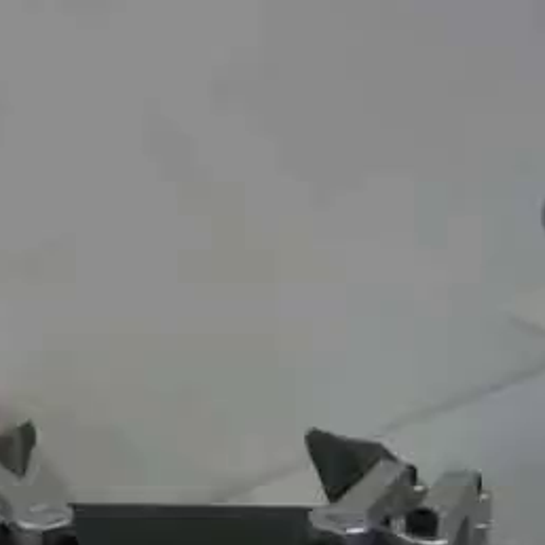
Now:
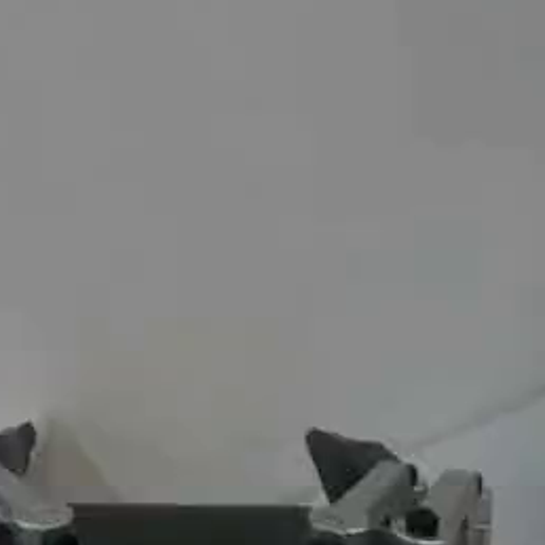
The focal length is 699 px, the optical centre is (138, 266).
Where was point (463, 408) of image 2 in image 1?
[401, 405]
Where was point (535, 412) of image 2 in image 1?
[469, 412]
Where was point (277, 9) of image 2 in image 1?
[240, 1]
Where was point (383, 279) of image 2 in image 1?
[330, 275]
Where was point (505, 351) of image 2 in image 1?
[444, 351]
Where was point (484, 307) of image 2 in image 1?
[426, 307]
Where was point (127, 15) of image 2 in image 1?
out of view
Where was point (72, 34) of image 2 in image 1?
[36, 13]
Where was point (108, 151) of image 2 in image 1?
[67, 132]
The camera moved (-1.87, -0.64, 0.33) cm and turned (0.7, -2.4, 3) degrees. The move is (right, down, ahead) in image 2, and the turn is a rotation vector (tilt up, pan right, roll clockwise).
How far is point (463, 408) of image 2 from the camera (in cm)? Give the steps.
Match in image 1: (401, 405)
Lens distortion: small
With the camera's turn undone = (401, 405) rotated by (-0.7, 2.4, -3) degrees = (443, 401)
Disparity in x = 443 - 463 = -20 px
Pixels from centre = 443 - 138 = 305 px
Depth = (focal length * move right - pixels from centre * move ahead) / disparity = (699 * (-1.87) - 305 * 0.33) / (-20) = (-1307.13 - 100.65) / (-20) = -1407.78 / (-20) = 70.4 cm
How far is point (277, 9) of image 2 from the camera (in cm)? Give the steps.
Match in image 1: (240, 1)
Lens distortion: small
With the camera's turn undone = (240, 1) rotated by (-0.7, 2.4, -3) degrees = (256, 3)
Disparity in x = 256 - 277 = -21 px
Pixels from centre = 256 - 138 = 118 px
Depth = (focal length * move right - pixels from centre * move ahead) / disparity = (699 * (-1.87) - 118 * 0.33) / (-21) = (-1307.13 - 38.94) / (-21) = -1346.07 / (-21) = 64.1 cm
